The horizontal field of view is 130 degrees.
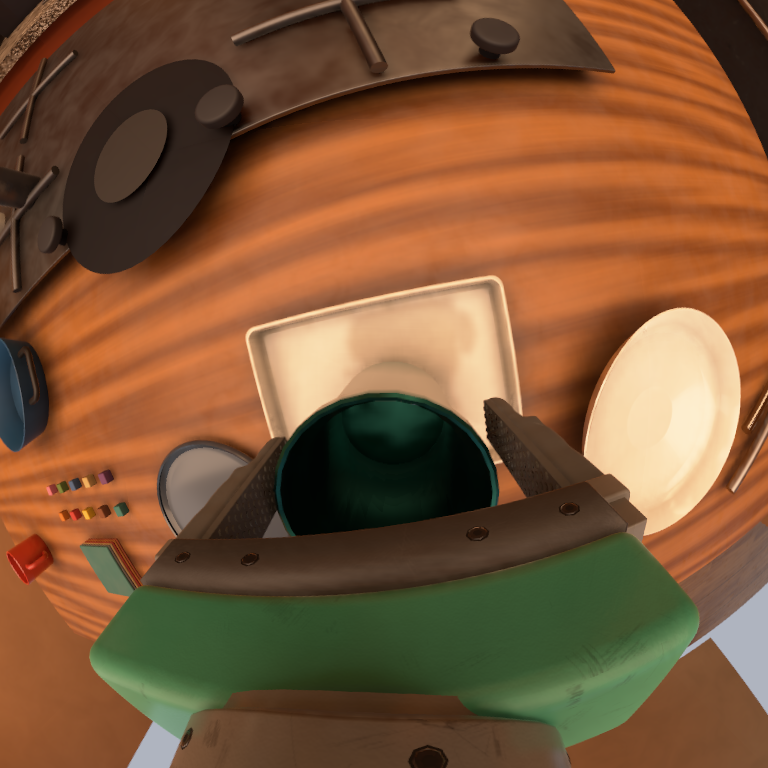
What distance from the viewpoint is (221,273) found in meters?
0.29

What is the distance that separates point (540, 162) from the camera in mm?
254

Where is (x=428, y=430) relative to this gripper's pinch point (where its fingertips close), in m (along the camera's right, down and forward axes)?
(0.035, 0.008, 0.090)

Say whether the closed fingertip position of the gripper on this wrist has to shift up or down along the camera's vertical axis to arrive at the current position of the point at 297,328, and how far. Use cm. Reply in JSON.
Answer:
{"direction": "up", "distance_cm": 8.0}

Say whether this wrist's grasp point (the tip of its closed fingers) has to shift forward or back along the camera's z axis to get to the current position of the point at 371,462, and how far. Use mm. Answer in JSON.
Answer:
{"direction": "forward", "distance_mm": 91}

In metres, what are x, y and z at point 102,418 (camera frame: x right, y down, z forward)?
(-0.365, 0.045, 0.329)

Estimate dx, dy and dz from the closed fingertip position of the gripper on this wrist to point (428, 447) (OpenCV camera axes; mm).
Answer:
(36, 22, 92)

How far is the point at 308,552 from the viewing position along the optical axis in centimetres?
6.6

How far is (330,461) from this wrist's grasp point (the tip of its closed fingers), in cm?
5.4

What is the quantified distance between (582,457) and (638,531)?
0.122ft

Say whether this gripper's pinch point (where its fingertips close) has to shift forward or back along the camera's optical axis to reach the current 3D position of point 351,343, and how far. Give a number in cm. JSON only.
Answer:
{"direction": "forward", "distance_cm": 11.0}

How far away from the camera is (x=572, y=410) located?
11.72 inches

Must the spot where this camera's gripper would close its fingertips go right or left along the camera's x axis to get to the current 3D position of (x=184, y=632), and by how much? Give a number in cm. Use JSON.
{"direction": "left", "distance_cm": 3.8}

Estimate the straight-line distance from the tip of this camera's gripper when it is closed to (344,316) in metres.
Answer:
0.14

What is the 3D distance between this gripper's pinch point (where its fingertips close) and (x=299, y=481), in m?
0.05

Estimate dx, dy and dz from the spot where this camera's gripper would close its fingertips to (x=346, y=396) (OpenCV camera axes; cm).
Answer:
(-1.6, -2.5, -4.9)

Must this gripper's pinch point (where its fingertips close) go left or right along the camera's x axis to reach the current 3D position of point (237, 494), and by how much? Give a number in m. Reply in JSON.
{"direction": "left", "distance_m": 0.060}

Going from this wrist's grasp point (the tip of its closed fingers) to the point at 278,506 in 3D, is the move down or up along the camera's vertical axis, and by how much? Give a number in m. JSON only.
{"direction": "down", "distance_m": 0.025}

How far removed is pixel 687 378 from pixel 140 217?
59.5 cm

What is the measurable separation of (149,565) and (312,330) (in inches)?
17.41
